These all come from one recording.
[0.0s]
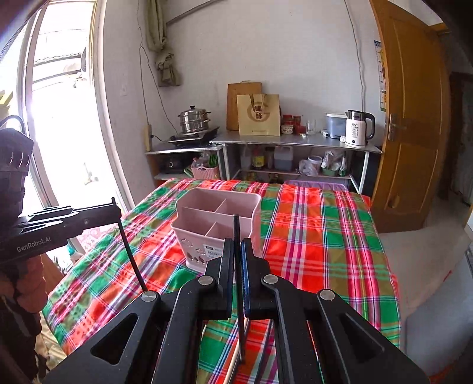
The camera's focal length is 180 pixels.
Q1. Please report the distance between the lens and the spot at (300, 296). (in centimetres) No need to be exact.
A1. Roughly 7 centimeters.

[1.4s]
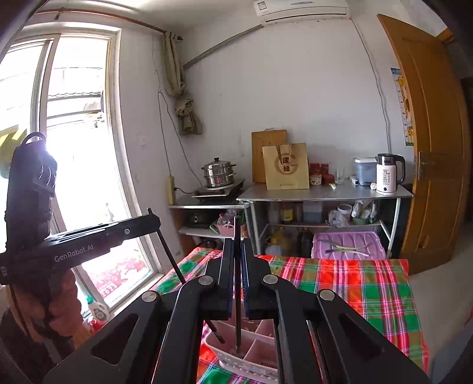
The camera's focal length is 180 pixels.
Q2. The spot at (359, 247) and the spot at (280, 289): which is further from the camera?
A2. The spot at (359, 247).

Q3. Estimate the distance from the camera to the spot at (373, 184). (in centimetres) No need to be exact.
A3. Roughly 94 centimeters.

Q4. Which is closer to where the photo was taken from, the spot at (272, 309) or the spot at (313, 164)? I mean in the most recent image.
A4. The spot at (272, 309).

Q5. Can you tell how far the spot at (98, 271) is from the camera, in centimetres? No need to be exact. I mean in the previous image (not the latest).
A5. Roughly 34 centimeters.

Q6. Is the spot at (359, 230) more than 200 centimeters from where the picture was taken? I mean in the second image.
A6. No.

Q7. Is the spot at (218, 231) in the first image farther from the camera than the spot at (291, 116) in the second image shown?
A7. No.

